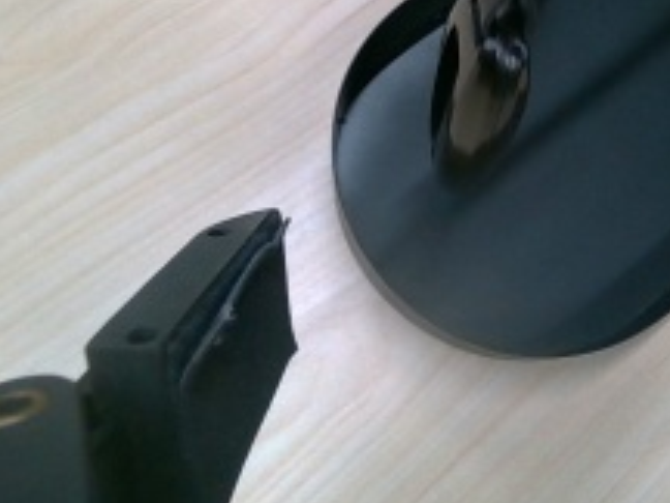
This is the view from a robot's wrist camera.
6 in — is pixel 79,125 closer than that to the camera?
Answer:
no
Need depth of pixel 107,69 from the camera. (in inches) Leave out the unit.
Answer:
11.0
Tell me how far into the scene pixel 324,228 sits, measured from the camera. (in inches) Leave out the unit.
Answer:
10.3
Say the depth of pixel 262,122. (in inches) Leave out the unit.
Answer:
10.7
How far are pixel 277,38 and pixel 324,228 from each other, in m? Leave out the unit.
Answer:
0.083
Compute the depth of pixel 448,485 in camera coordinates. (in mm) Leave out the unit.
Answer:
242
